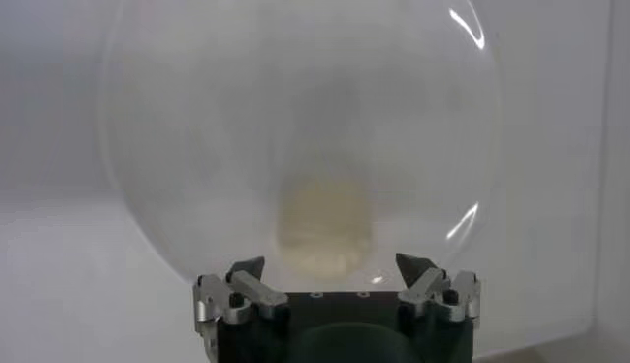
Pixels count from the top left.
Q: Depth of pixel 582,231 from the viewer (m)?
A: 0.358
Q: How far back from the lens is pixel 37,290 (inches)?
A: 8.7
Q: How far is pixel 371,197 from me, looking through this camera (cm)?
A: 28.1
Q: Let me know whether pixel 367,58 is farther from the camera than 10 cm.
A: Yes.
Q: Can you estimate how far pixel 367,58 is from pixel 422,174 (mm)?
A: 111
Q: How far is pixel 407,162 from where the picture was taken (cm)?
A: 28.8
